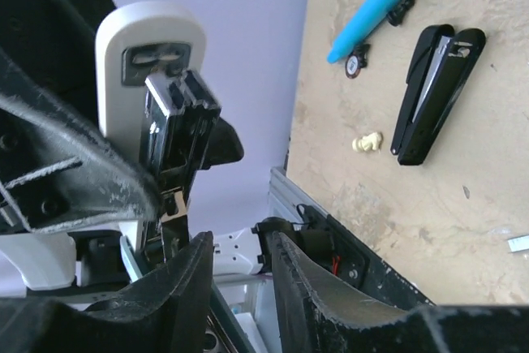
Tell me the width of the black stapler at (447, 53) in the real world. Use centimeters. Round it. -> A gripper closing on the black stapler at (447, 53) needs an opening of about 6 centimeters.
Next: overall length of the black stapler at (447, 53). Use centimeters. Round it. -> The longest visible dimension of the black stapler at (447, 53) is 14 centimeters.
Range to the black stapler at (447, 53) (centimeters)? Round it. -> The range from the camera to the black stapler at (447, 53) is 35 centimeters.
